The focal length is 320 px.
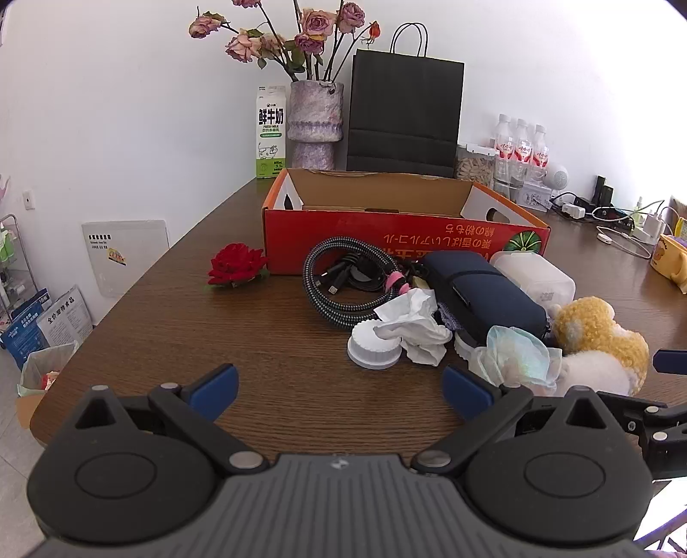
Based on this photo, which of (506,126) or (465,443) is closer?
(465,443)

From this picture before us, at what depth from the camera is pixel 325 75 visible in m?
0.602

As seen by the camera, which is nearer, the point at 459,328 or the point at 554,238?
the point at 459,328

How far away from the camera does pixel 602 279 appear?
0.380 meters

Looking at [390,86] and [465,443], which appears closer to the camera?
[465,443]

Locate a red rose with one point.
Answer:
(236, 264)

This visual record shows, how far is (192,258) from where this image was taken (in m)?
0.361

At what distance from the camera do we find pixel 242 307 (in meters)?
0.280

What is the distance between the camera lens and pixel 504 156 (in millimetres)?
703

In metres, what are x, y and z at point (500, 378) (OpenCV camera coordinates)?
(0.089, 0.051, 0.158)

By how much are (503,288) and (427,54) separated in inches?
28.62

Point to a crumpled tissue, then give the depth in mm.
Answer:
(414, 326), 217 mm

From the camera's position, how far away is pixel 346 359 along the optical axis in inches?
9.13

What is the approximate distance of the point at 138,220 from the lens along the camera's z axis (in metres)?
0.910

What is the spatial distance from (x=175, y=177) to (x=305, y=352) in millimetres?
856

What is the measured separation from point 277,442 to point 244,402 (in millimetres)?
38

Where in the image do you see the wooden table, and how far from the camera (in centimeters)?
(180, 326), 25.0 centimeters

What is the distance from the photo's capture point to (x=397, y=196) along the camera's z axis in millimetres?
515

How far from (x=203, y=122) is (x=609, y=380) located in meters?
0.977

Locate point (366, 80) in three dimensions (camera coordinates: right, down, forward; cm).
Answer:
(5.7, -46.4, 61.0)
